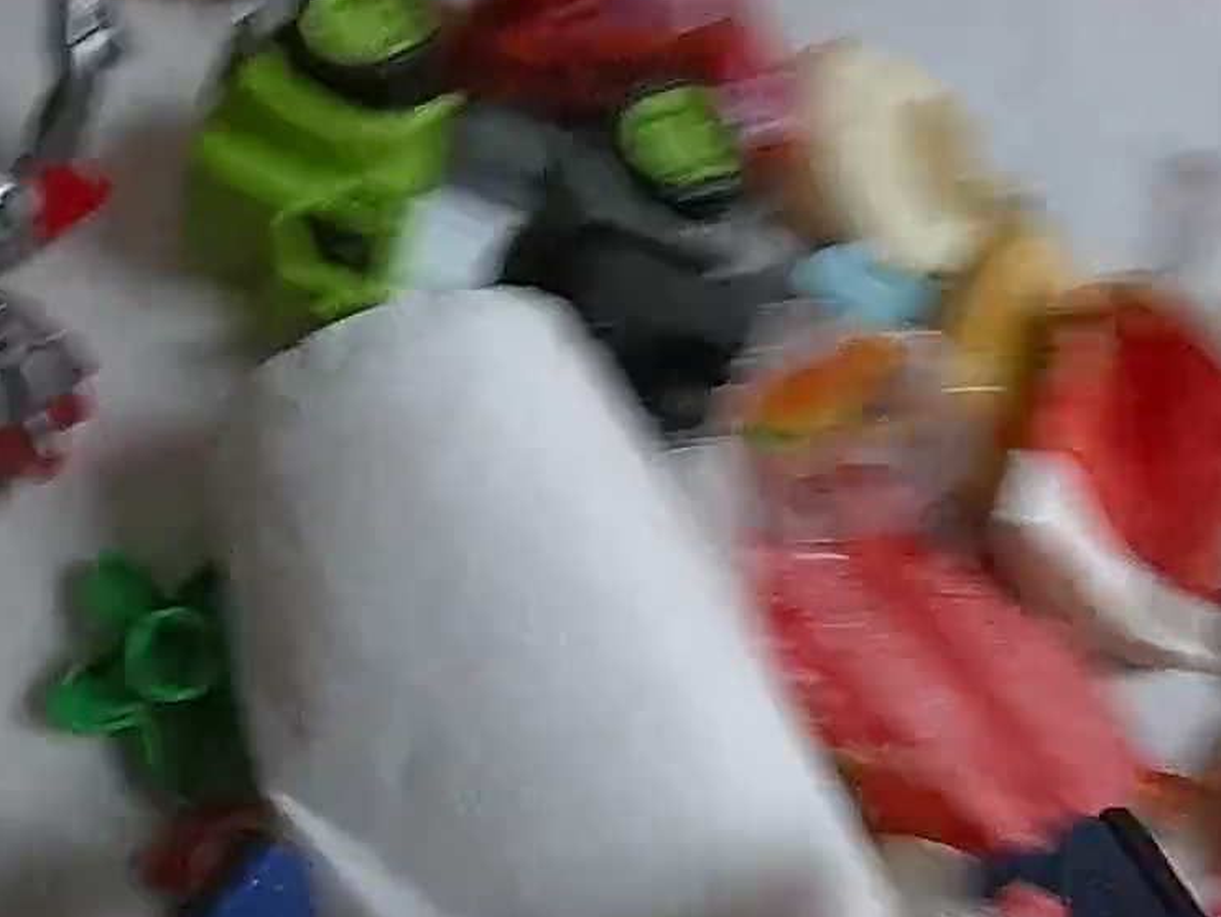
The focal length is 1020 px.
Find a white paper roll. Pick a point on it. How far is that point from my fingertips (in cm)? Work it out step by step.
Where the fingertips would meet: at (697, 848), depth ≈ 12.9 cm
White paper roll: at (591, 873), depth ≈ 11.1 cm
Ahead = object depth − fingertip depth = 11.1 − 12.9 = -1.8 cm
Right of the fingertips ≈ -1.2 cm
Down from the fingertips ≈ -0.2 cm
Straight-line distance = √(ahead² + right² + down²) = √((-1.8)² + (-1.2)² + (-0.2)²) = 2.2 cm
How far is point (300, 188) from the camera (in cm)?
13.3
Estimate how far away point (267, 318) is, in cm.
15.6
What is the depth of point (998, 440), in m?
0.201
